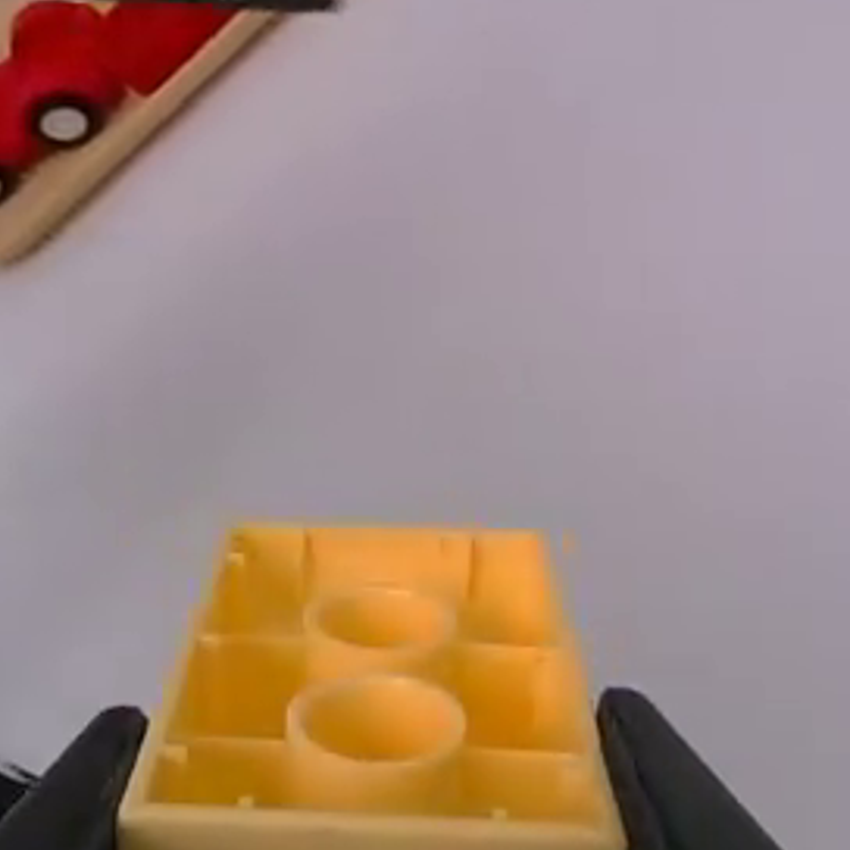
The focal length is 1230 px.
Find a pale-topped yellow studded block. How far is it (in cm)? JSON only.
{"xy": [373, 848], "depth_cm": 7.4}
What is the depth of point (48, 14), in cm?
49.3
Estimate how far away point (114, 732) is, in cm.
8.5
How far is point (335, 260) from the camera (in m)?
0.393
